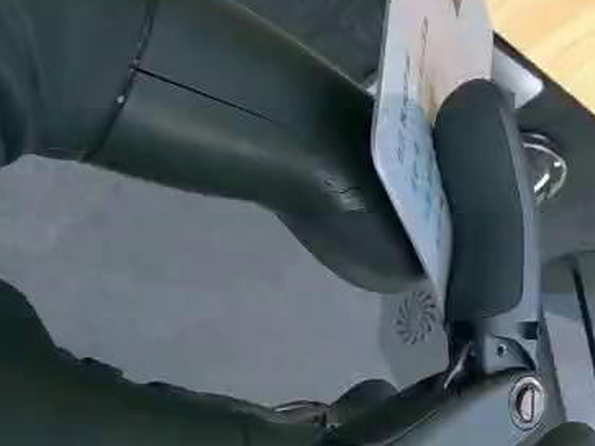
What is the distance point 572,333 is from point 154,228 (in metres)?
1.647

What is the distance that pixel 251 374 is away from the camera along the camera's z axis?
9.039 ft

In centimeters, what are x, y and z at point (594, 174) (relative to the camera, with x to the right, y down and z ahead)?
(73.9, -12.6, 168.1)

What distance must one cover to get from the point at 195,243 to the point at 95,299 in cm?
42.0

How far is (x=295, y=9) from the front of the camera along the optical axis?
49.59 inches

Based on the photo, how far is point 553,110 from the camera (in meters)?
1.478

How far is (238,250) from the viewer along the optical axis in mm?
1973

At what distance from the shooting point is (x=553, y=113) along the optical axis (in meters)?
1.485

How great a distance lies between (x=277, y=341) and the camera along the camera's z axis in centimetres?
250.6

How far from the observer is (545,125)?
1.523m

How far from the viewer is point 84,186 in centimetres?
172.5

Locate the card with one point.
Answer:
[425,69]

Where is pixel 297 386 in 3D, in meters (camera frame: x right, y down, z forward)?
(0.009, 0.660, 2.899)
